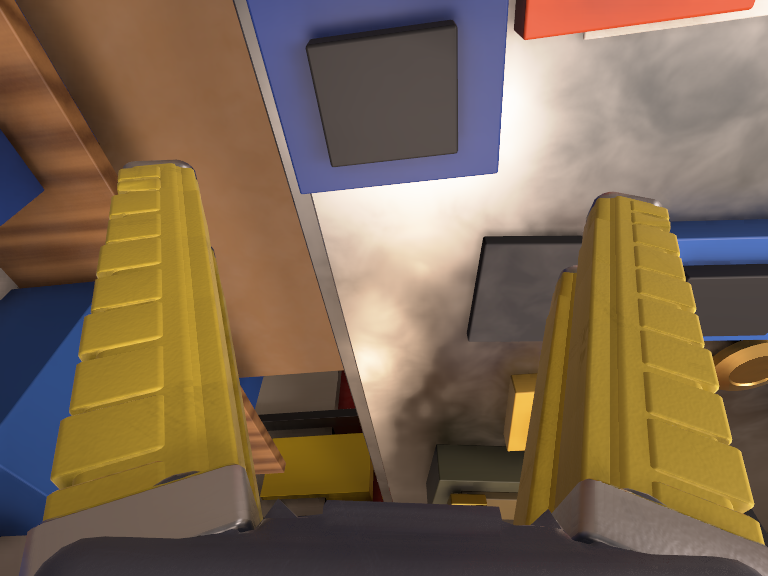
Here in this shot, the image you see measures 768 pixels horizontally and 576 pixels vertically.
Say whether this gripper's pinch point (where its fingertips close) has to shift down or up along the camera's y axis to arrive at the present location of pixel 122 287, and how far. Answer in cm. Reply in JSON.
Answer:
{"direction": "down", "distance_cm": 1.9}

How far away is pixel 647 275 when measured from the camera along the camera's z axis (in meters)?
0.100

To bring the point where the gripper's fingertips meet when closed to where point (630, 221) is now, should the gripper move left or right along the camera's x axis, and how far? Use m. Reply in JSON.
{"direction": "right", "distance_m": 0.066}

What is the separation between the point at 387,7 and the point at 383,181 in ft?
0.360

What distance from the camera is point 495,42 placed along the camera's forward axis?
0.255 metres

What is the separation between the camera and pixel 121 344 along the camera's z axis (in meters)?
0.073

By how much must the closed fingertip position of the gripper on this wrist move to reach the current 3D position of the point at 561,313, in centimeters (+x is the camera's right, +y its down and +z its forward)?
(5.3, 2.7, -1.1)

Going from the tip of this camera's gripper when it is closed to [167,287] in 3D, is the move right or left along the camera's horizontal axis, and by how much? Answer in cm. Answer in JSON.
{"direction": "left", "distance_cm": 4.7}

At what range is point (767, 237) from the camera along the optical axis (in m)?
0.349

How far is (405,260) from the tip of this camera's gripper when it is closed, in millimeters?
257

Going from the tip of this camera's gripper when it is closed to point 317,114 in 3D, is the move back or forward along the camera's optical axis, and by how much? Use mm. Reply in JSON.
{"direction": "forward", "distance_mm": 139}

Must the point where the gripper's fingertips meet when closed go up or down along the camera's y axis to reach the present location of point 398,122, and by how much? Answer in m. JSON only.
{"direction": "up", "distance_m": 0.086}

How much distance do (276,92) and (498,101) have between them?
145 millimetres

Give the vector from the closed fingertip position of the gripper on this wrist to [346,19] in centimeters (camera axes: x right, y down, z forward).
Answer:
(-2.5, -13.8, 10.2)

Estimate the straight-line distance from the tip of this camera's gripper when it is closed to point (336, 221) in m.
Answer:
0.235

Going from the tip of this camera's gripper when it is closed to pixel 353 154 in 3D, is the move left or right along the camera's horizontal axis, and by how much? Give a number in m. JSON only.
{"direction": "left", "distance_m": 0.024}

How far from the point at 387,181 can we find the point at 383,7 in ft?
0.360

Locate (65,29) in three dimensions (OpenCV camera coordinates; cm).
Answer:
(-32.6, -26.4, 43.3)

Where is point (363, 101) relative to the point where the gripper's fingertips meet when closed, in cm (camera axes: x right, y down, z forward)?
(-1.6, -9.6, 11.6)

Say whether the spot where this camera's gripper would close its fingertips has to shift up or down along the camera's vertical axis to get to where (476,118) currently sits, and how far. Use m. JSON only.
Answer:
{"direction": "up", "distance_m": 0.095}
